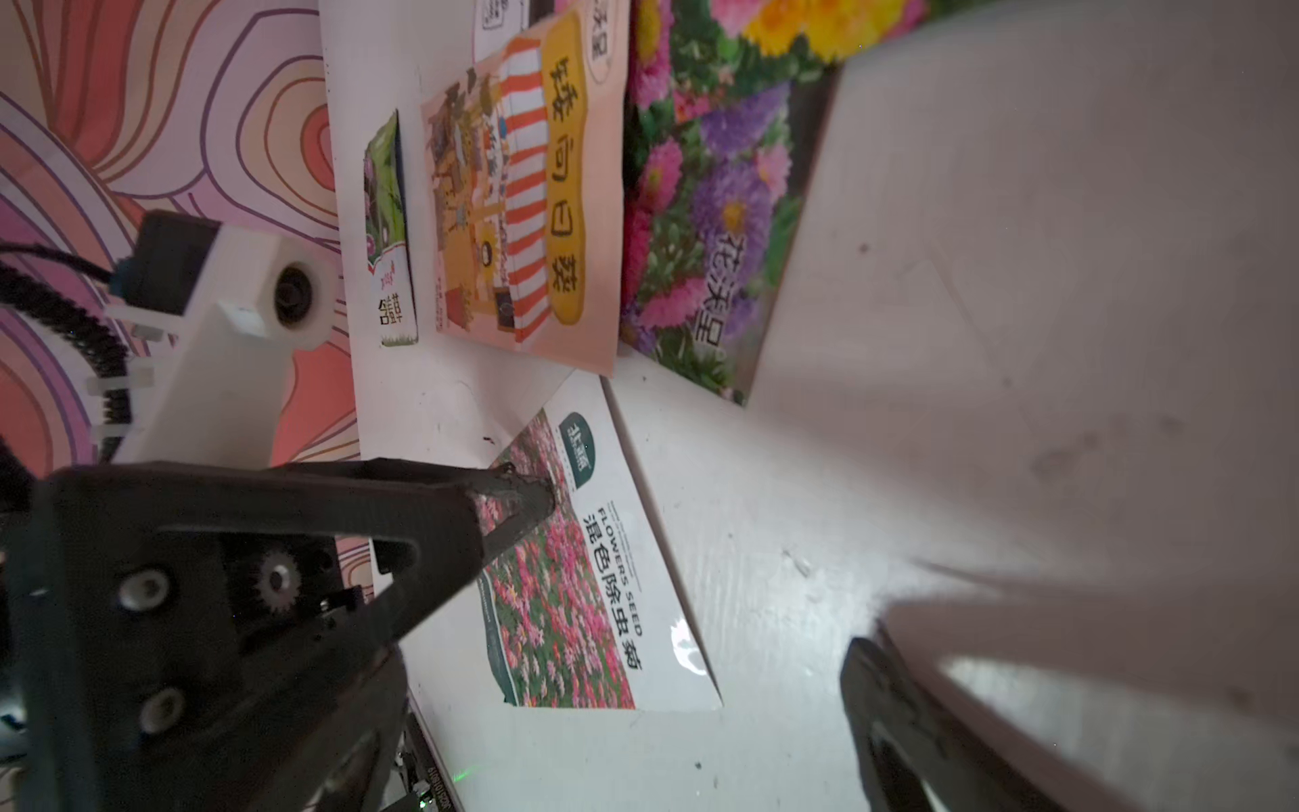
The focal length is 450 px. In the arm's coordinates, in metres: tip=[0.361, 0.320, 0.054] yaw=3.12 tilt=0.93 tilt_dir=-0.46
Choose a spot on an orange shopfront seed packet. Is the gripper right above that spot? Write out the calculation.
Orange shopfront seed packet: pixel (525, 125)
Spot straight below the gripper: (755, 596)
Offset right in the image ≈ -0.106 m
Offset up in the image ≈ 0.144 m
Image right, in the arm's axes = (cos(yaw), sin(yaw)) = (cos(3.12), sin(3.12)) = (-1.000, 0.022)
Image up, in the arm's axes = (-sin(yaw), cos(yaw)) = (-0.022, -1.000)
Move = offset right · image right + offset up · image up = -0.106 · (-1.000, 0.022) + 0.144 · (-0.022, -1.000) = (0.103, -0.146) m
Goal = tip + move = (0.361, 0.320) + (0.103, -0.146) = (0.464, 0.174) m
Distance to move = √(0.103² + (-0.146)²) = 0.179 m
Lined up (within 0.02 m)? 0.179 ≥ 0.02, so no
